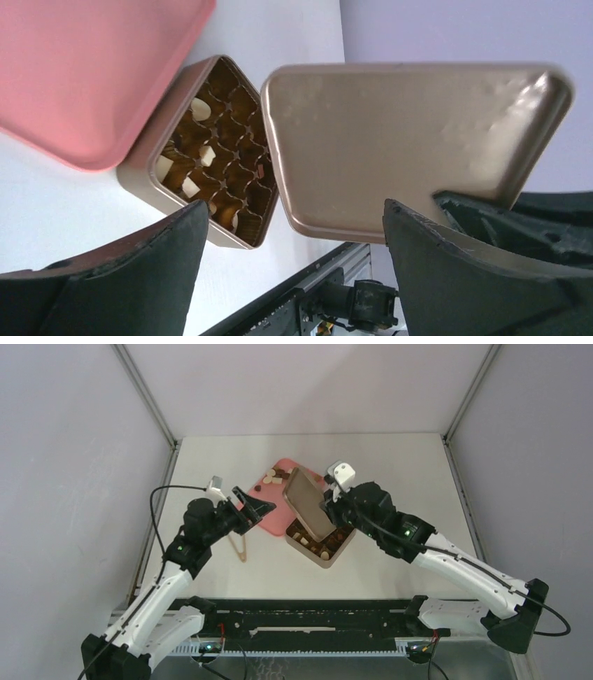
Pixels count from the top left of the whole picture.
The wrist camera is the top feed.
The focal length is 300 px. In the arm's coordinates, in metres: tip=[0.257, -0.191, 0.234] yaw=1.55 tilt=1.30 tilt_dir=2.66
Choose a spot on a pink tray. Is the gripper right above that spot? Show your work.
Pink tray: pixel (90, 70)
Where the gripper would land: (82, 212)
Error right in the picture ≈ -0.008 m, after correcting for the viewing angle (in raw pixels, the point is right of the landing spot)
Error up in the picture ≈ 0.134 m
Picture right, in the arm's axes = (cos(yaw), sin(yaw)) = (cos(1.55), sin(1.55)) = (0.021, 1.000)
Picture up, in the arm's axes = (-sin(yaw), cos(yaw)) = (-1.000, 0.021)
Move = error right × picture right + error up × picture up = -0.008 × (0.021, 1.000) + 0.134 × (-1.000, 0.021) = (-0.134, -0.005) m
New position = tip + move = (0.257, -0.191) + (-0.134, -0.005) = (0.123, -0.196) m
Distance to move = √((-0.134)² + (-0.005)²) = 0.134 m
Lined up (within 0.02 m)? 0.134 ≥ 0.02, so no
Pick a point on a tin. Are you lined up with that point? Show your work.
Tin: pixel (209, 151)
Where the gripper would land: (82, 212)
Error right in the picture ≈ 0.111 m
Error up in the picture ≈ 0.073 m
Picture right, in the arm's axes = (cos(yaw), sin(yaw)) = (cos(1.55), sin(1.55)) = (0.021, 1.000)
Picture up, in the arm's axes = (-sin(yaw), cos(yaw)) = (-1.000, 0.021)
Move = error right × picture right + error up × picture up = 0.111 × (0.021, 1.000) + 0.073 × (-1.000, 0.021) = (-0.071, 0.113) m
New position = tip + move = (0.257, -0.191) + (-0.071, 0.113) = (0.186, -0.078) m
Distance to move = √((-0.071)² + 0.113²) = 0.133 m
Lined up (within 0.02 m)? 0.133 ≥ 0.02, so no
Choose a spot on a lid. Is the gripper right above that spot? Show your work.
Lid: pixel (398, 140)
Where the gripper would land: (82, 212)
Error right in the picture ≈ 0.088 m
Error up in the picture ≈ 0.048 m
Picture right, in the arm's axes = (cos(yaw), sin(yaw)) = (cos(1.55), sin(1.55)) = (0.021, 1.000)
Picture up, in the arm's axes = (-sin(yaw), cos(yaw)) = (-1.000, 0.021)
Move = error right × picture right + error up × picture up = 0.088 × (0.021, 1.000) + 0.048 × (-1.000, 0.021) = (-0.046, 0.089) m
New position = tip + move = (0.257, -0.191) + (-0.046, 0.089) = (0.211, -0.102) m
Distance to move = √((-0.046)² + 0.089²) = 0.100 m
Lined up (within 0.02 m)? 0.100 ≥ 0.02, so no
